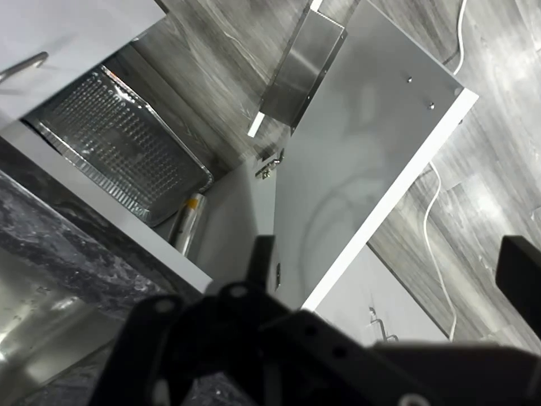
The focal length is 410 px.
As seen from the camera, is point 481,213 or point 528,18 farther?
point 481,213

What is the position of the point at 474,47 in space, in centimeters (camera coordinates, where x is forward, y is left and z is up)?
(114.2, -58.6, 44.7)

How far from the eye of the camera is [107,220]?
487 mm

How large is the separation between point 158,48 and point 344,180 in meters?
0.813

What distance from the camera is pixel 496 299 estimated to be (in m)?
1.668

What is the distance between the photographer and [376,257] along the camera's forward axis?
4.886ft

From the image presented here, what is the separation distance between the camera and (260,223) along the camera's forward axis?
3.143 ft

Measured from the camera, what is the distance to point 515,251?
140mm

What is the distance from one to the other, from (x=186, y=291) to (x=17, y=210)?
0.649ft

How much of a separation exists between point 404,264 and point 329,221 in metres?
1.101

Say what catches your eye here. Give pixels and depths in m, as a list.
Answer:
- bottom cabinet door (346, 163): 0.630 m
- stone countertop (39, 225): 0.449 m
- foil tray (119, 146): 1.340 m

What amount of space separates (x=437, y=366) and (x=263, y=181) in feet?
3.479

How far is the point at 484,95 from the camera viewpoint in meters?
1.216

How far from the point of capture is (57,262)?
0.476 m

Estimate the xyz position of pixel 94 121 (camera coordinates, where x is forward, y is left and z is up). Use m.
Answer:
(1.298, 0.523, 0.245)

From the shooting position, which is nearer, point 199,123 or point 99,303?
point 99,303

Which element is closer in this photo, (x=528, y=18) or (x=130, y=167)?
(x=528, y=18)

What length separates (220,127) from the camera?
130.2cm
